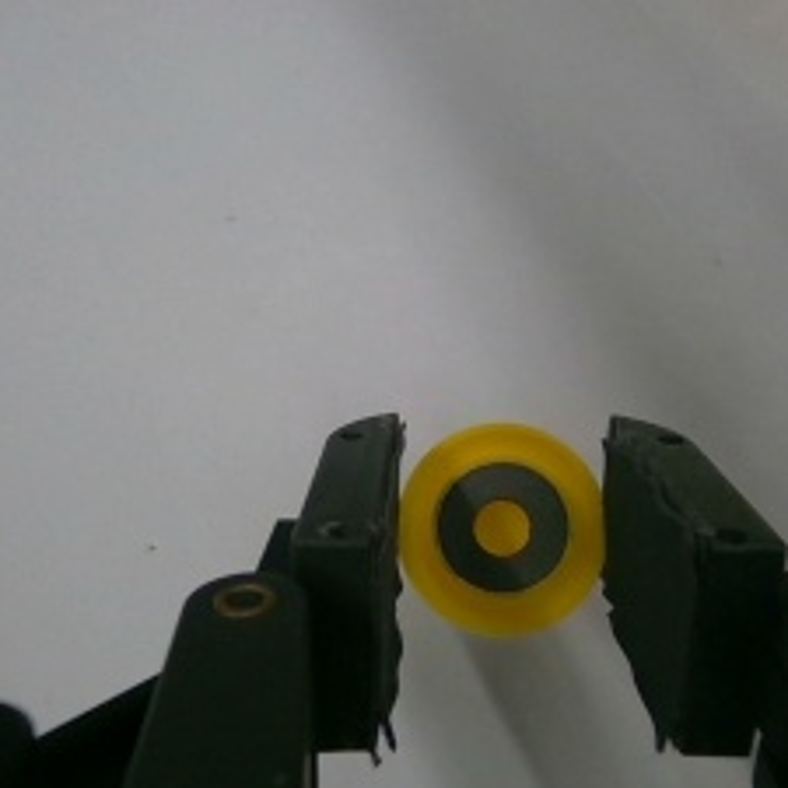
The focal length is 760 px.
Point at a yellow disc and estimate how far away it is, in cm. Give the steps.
Position in the image: (513, 450)
Endpoints: (500, 425), (500, 635)
Apparent size = 635 − 425 = 210 px
Physical size ≈ 2.4 cm
Distance from the camera = focal length × physical size ÷ apparent size = 760 × 2.4 ÷ 210 = 8.7 cm
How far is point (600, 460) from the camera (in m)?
0.14
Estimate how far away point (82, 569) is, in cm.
13.9
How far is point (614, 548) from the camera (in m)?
0.09
